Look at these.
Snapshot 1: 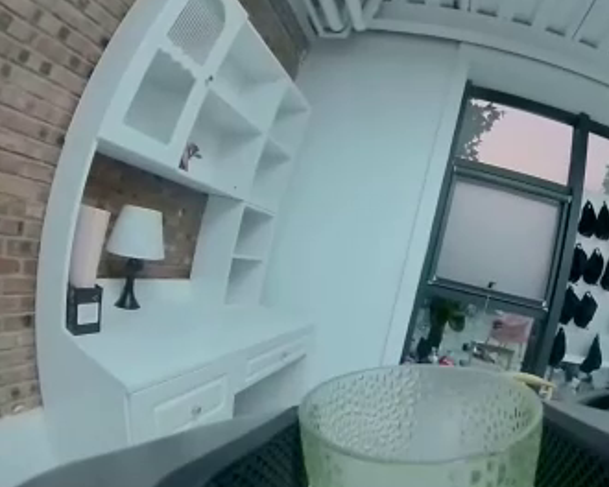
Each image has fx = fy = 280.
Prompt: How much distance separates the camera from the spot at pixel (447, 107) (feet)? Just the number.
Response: 4.7

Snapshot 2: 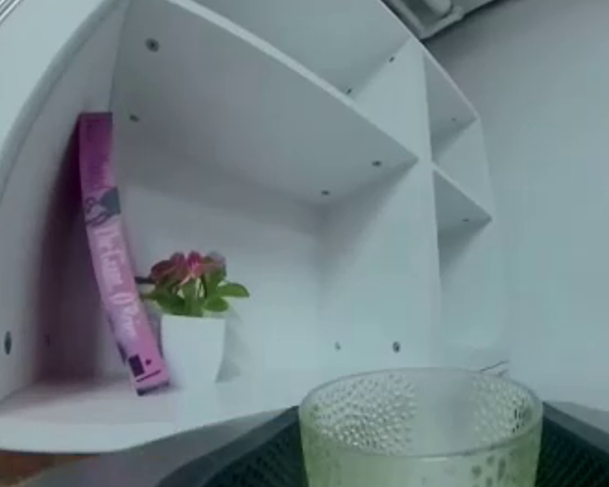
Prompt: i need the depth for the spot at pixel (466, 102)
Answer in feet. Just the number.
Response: 1.9

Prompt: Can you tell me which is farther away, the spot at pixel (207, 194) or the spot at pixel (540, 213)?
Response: spot at pixel (540, 213)

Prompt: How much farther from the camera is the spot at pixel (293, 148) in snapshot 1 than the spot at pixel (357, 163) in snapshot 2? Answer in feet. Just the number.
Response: 3.8

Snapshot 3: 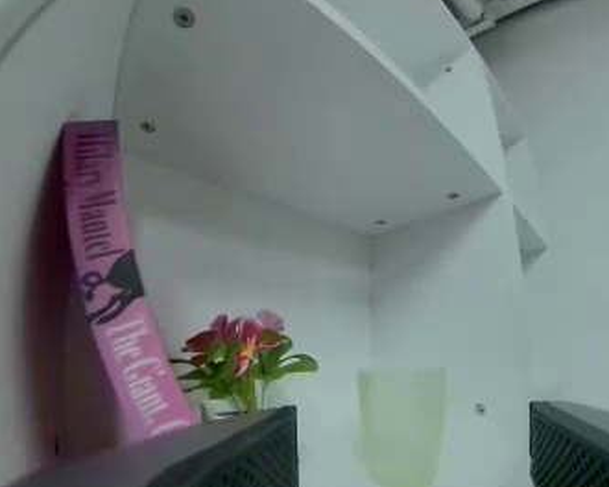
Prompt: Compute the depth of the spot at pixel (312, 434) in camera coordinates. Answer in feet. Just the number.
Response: 1.1

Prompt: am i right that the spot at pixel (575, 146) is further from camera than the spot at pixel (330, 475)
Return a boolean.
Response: True

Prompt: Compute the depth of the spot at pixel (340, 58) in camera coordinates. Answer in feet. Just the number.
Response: 0.6

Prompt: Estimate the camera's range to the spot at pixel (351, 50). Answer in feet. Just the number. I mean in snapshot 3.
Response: 0.5

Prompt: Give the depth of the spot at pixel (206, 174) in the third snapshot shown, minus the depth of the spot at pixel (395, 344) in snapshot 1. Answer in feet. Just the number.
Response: -3.5

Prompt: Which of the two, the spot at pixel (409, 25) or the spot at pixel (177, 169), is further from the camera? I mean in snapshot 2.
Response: spot at pixel (409, 25)

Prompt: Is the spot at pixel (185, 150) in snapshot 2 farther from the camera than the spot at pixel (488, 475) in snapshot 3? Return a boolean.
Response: True

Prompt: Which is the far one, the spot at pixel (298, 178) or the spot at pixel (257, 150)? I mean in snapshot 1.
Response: spot at pixel (298, 178)

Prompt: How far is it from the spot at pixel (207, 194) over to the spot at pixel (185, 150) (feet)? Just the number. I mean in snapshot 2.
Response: 0.2

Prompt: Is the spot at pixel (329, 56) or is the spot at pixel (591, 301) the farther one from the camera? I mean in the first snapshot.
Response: spot at pixel (329, 56)

